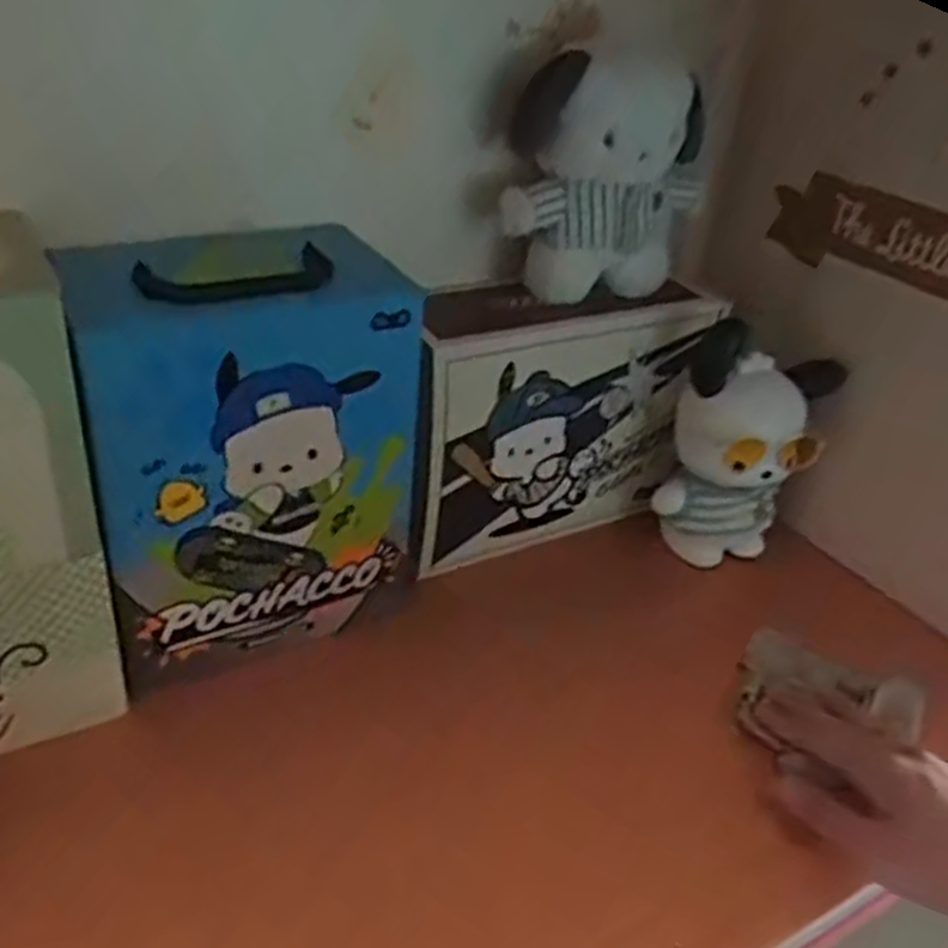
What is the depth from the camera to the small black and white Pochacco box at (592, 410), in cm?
69.3
